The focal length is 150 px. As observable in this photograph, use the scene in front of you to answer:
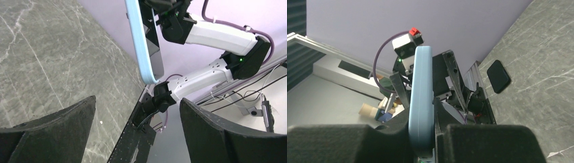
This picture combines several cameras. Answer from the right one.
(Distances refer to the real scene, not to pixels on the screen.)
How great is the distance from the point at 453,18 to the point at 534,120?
0.518 metres

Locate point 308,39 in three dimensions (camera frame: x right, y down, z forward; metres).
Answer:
(-0.658, -0.220, 0.770)

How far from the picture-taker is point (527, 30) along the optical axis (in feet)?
1.757

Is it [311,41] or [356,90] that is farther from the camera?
[356,90]

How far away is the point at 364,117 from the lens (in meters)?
2.960

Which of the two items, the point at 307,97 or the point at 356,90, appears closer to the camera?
the point at 307,97

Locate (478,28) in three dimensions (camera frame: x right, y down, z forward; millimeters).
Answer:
(217, -247, 696)

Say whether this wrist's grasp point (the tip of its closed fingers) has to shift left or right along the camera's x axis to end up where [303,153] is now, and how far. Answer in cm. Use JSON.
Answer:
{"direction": "left", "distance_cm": 2.1}

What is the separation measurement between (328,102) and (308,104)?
29.3 cm

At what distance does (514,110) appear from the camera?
0.451m

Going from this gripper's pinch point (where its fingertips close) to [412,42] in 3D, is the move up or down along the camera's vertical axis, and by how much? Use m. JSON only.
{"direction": "up", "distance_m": 0.091}

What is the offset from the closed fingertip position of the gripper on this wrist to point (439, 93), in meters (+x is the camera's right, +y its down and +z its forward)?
(0.019, 0.008, 0.169)

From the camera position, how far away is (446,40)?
29.22 inches

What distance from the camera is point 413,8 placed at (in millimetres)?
658

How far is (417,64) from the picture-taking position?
10.2 centimetres

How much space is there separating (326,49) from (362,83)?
261.5cm

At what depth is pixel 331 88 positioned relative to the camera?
3087mm

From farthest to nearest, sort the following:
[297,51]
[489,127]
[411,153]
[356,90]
[356,90], [297,51], [411,153], [489,127]

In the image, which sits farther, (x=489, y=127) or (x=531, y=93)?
(x=531, y=93)

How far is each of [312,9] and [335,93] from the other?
9.369 feet

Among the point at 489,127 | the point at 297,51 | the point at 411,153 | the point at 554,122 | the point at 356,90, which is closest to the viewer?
the point at 489,127

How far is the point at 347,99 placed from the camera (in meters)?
3.069

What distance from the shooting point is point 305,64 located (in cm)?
284.6

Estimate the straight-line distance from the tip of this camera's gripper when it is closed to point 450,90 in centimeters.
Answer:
17.4

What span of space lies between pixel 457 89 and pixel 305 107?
3.333 m

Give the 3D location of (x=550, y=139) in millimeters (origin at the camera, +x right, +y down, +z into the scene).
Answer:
(266, 132, 330)

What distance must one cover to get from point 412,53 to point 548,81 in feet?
1.192
